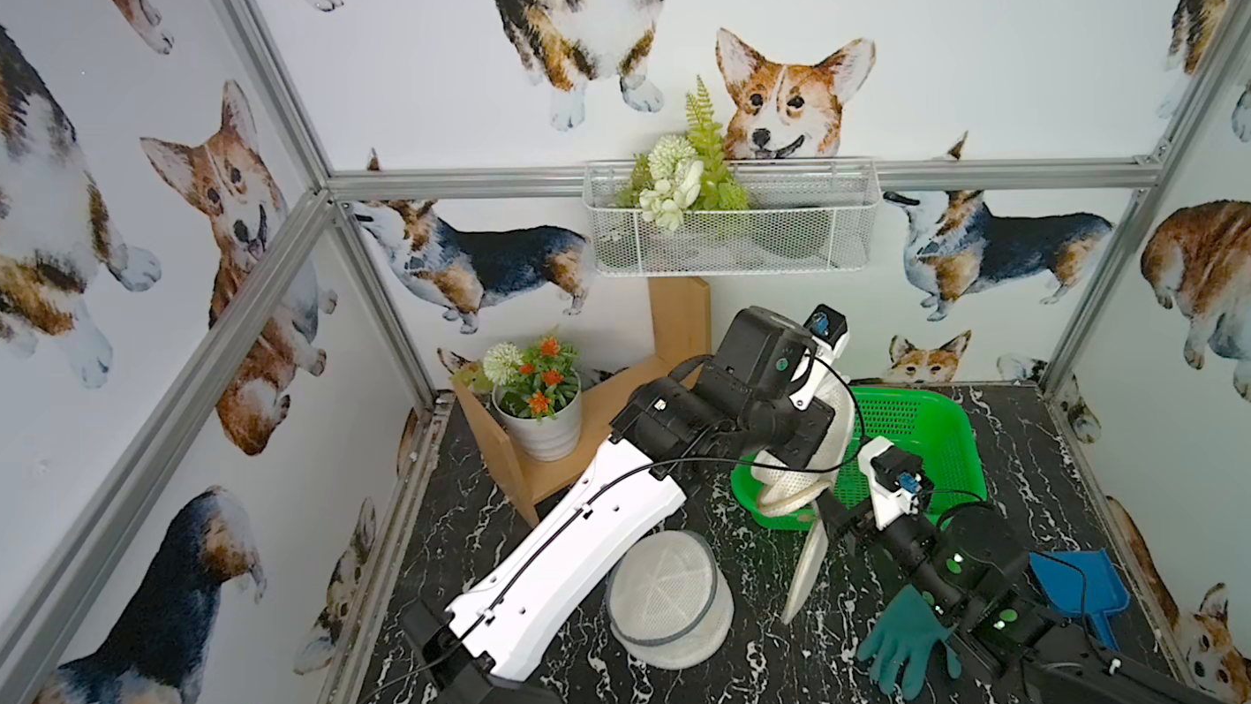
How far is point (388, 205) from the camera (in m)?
0.980
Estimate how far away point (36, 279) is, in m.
0.538
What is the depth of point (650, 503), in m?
0.470
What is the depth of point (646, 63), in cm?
84.9
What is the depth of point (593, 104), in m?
0.886
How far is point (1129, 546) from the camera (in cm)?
107.7
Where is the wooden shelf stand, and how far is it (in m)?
(681, 335), 1.062 m
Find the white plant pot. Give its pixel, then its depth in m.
(546, 439), 0.989 m
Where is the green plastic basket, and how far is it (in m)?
(941, 436), 1.087 m
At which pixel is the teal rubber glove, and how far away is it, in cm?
(901, 639), 90.9 cm
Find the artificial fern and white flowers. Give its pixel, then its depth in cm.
(676, 176), 80.9 cm
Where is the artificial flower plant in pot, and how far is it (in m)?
(535, 389), 0.942 m
